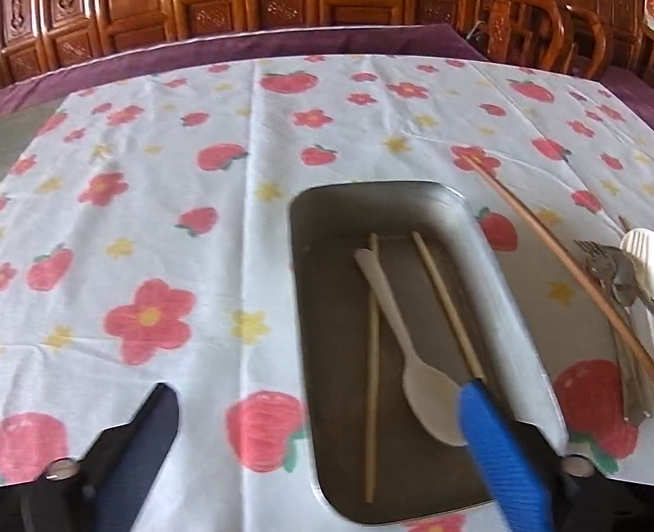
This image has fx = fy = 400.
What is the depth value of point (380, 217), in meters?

About 0.296 m

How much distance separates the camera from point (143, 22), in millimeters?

About 1005 mm

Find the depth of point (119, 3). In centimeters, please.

About 95.0 cm

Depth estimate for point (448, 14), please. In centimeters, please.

About 107.7 cm

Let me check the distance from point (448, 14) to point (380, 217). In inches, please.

About 45.6 in

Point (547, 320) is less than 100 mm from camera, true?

No

